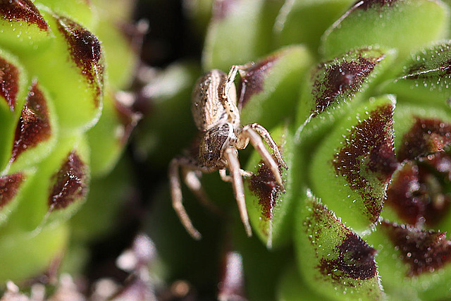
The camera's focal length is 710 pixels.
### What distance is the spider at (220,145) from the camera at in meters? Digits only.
0.041

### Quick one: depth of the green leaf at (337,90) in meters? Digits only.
0.039

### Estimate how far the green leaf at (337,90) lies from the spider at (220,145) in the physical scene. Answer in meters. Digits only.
0.007

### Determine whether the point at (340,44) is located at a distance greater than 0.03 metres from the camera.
Yes.

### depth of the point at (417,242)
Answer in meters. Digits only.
0.040

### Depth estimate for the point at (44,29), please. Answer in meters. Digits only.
0.039

